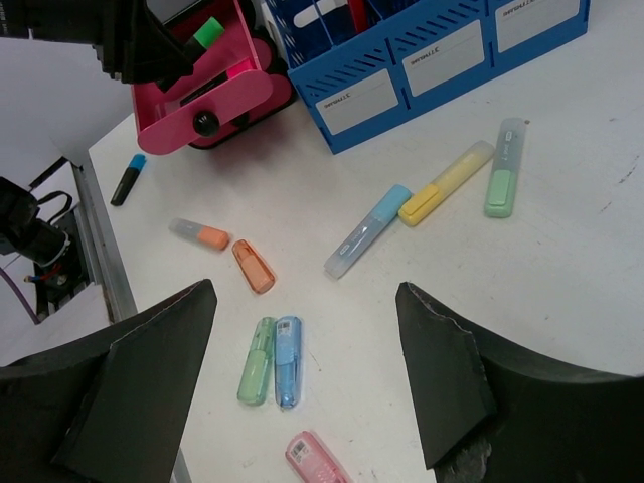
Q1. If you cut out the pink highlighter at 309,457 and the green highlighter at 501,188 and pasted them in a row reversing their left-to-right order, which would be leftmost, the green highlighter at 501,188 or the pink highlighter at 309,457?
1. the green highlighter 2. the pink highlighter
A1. 1.

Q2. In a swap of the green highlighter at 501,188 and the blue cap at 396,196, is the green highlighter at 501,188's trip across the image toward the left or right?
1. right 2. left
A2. 2.

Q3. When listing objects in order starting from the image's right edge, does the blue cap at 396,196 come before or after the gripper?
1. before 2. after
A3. 1.

